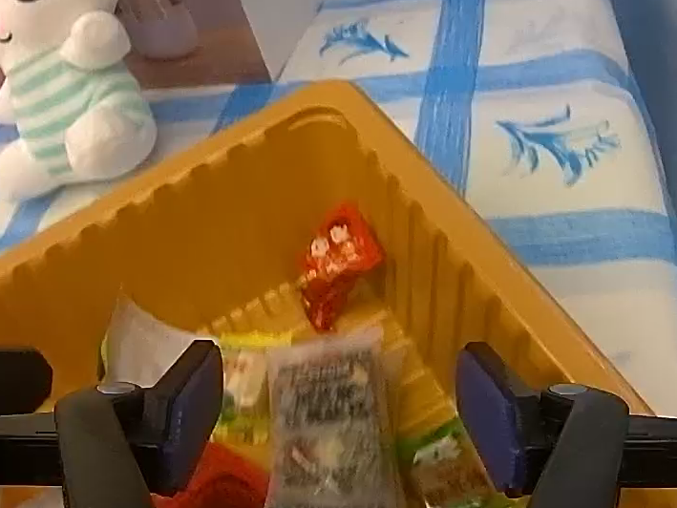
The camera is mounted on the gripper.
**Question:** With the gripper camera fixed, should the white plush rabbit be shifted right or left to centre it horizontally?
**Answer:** right

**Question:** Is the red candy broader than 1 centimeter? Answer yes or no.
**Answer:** yes

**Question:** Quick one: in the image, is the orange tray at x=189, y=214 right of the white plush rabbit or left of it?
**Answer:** right

